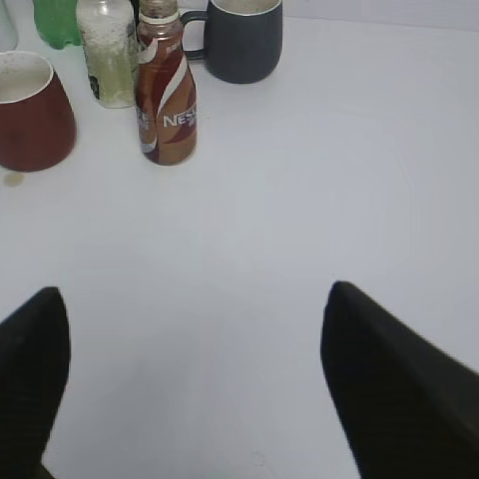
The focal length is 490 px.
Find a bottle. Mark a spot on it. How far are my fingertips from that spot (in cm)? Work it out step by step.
Where the fingertips would meet: at (199, 324), depth ≈ 12.1 cm
Bottle: at (167, 97), depth ≈ 41.5 cm
Ahead = object depth − fingertip depth = 41.5 − 12.1 = 29.4 cm
Right of the fingertips ≈ -3.0 cm
Down from the fingertips ≈ -13.1 cm
Distance = √(ahead² + right² + down²) = √(29.4² + (-3.0)² + (-13.1)²) = 32.3 cm
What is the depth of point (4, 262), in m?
0.407
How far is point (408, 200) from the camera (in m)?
0.448
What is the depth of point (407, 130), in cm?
50.6
